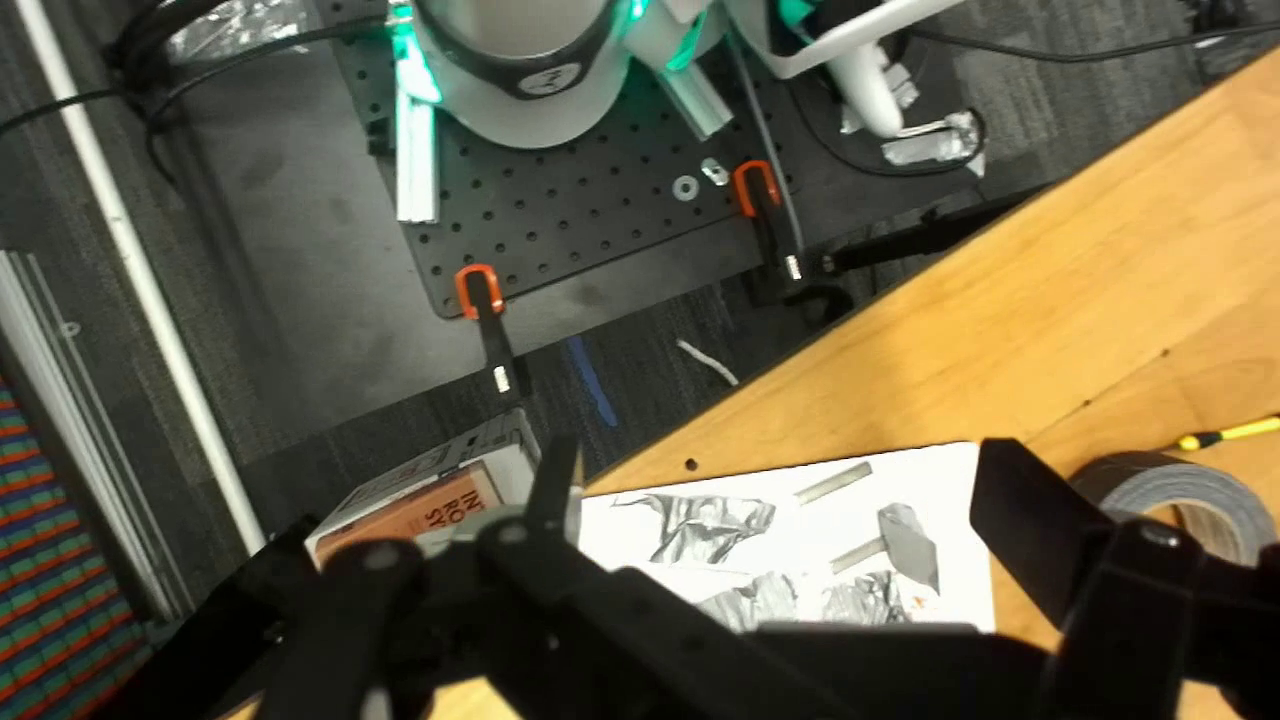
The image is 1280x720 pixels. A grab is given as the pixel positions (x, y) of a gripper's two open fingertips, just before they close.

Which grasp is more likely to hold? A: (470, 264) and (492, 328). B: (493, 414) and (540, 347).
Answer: B

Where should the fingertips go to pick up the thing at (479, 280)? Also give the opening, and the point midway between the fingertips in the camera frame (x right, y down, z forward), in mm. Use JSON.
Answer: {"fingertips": [[471, 337], [517, 326]], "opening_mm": 37, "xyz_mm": [-116, -25, 574]}

